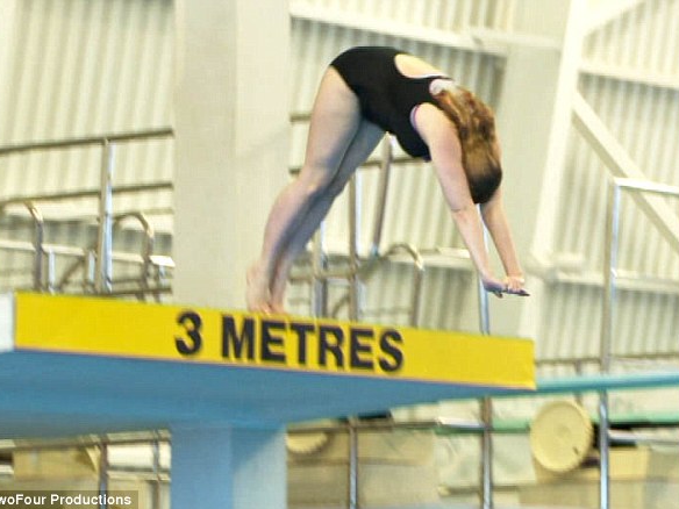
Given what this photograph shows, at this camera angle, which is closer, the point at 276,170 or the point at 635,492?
the point at 276,170

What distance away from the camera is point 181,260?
15.6m

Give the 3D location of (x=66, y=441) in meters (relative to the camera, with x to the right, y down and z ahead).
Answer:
(-1.57, 1.07, 20.81)

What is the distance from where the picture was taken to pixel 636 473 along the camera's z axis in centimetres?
1852

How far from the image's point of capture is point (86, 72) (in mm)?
25467

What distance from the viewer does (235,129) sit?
1536 cm

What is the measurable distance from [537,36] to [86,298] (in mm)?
17800

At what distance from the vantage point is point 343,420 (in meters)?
18.0

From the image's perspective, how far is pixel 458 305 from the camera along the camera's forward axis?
30329 millimetres

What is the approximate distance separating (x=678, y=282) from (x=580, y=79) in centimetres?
1304

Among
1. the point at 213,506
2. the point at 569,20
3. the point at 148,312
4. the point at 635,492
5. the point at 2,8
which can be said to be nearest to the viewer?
the point at 148,312

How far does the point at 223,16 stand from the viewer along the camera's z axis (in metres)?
15.3

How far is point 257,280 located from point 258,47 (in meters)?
2.15

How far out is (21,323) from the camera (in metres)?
10.9

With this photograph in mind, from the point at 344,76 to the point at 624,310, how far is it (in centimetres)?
1933

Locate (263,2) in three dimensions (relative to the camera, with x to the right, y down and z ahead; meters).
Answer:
(-0.33, -1.08, 15.50)

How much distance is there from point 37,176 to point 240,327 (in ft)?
42.9

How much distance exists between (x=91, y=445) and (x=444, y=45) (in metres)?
10.4

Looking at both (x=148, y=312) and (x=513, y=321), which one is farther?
(x=513, y=321)

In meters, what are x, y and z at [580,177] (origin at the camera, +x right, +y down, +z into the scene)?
(2.07, -0.66, 30.99)

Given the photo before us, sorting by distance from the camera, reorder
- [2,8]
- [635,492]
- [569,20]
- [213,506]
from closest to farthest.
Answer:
[213,506]
[635,492]
[2,8]
[569,20]

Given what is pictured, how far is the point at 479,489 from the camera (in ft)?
57.9
